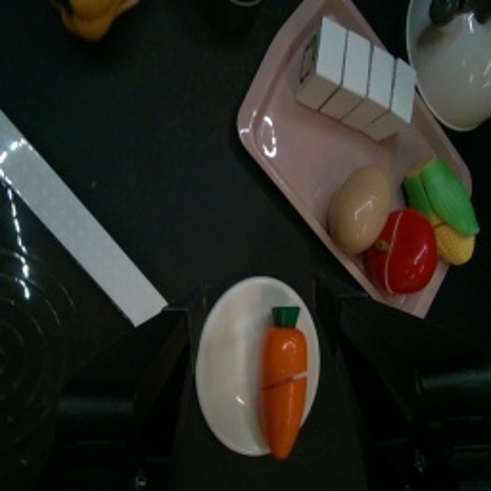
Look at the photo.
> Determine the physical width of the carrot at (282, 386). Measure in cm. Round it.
Approximately 3 cm.
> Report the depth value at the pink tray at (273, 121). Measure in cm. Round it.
25 cm or so.
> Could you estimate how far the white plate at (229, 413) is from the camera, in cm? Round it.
Somewhere near 21 cm.
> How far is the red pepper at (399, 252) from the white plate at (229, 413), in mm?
Just about 158 mm.
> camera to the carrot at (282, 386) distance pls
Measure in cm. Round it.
20 cm from the camera.
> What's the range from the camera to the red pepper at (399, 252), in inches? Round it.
9 in, roughly.
